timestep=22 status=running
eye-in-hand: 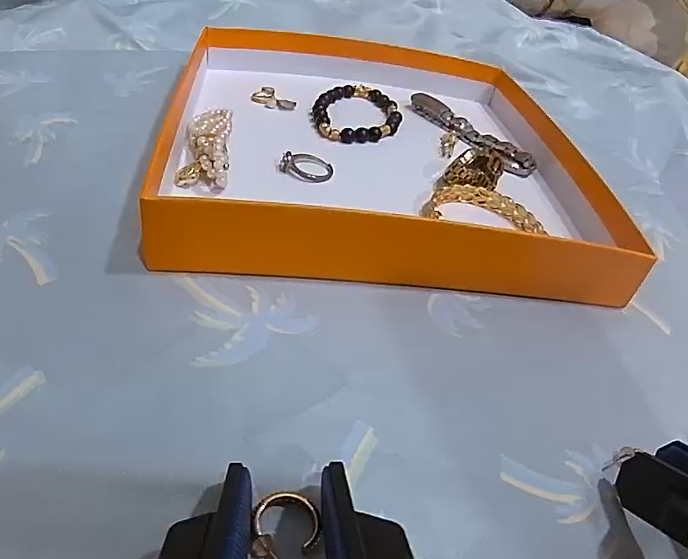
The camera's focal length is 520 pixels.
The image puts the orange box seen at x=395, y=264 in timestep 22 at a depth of 7 inches.
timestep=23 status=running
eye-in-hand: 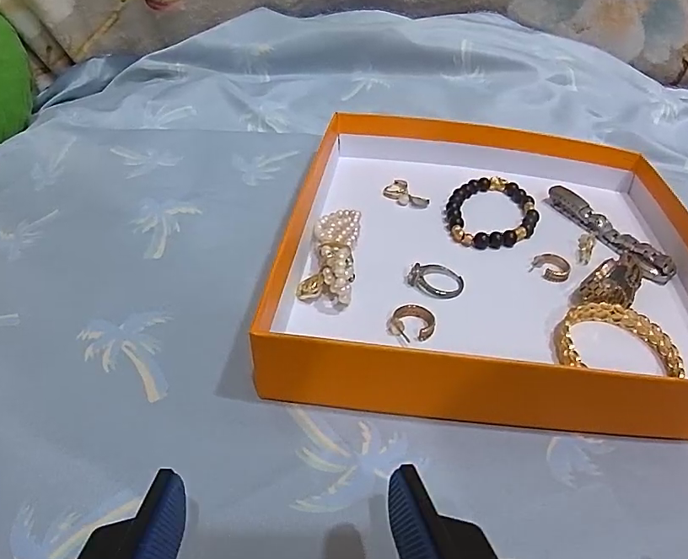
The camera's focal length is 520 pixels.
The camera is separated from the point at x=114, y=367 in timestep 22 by 6 inches.
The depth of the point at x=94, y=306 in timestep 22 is 6 inches.
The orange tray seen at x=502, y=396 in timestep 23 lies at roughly 6 inches from the camera.
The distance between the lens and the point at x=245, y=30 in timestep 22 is 12 inches.
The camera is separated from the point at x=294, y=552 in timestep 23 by 5 inches.
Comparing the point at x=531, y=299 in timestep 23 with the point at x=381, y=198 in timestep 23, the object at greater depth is the point at x=381, y=198 in timestep 23.
